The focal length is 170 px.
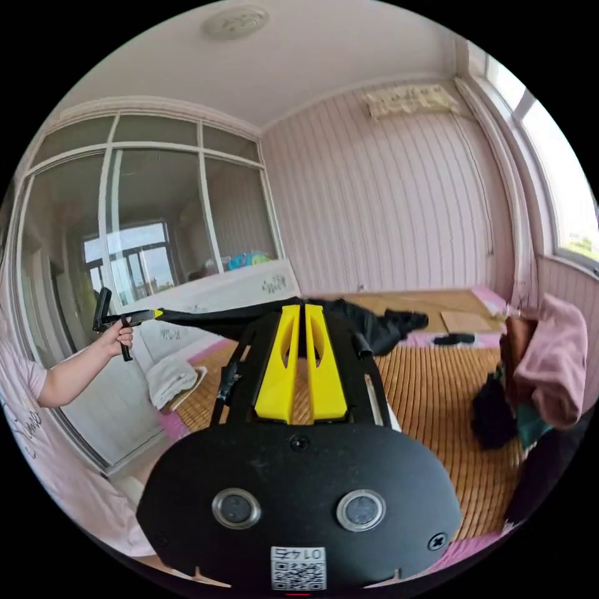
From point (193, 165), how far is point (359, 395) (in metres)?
2.580

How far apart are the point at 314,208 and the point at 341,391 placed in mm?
2402

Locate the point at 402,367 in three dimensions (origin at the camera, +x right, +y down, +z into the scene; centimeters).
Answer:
(50.8, 30.6, 75.7)

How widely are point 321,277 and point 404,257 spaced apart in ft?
3.564

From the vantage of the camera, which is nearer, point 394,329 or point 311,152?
point 394,329

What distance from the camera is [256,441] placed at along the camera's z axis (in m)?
0.044

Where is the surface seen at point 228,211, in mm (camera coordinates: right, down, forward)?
(-1007, -1322, 2117)

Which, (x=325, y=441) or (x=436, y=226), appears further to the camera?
(x=436, y=226)

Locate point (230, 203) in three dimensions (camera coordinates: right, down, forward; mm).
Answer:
(-980, -1424, 2085)

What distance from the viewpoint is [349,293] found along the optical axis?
2.146m

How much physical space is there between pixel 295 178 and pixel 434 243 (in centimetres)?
194.0

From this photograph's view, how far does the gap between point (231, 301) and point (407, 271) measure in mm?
1945

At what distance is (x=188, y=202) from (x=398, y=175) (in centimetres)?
238.6

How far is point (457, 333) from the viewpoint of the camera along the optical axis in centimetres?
81.8

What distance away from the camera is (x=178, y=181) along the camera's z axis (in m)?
1.411

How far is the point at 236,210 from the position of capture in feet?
7.176

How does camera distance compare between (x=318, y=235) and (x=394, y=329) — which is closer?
(x=394, y=329)

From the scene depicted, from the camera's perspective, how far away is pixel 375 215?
1.743 m

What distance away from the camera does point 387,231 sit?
1.738m

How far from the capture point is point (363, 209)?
5.852 ft

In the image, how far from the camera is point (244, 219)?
91.63 inches

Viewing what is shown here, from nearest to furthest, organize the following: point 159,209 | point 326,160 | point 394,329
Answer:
point 394,329, point 159,209, point 326,160

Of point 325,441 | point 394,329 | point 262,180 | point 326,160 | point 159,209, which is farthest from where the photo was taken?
point 262,180
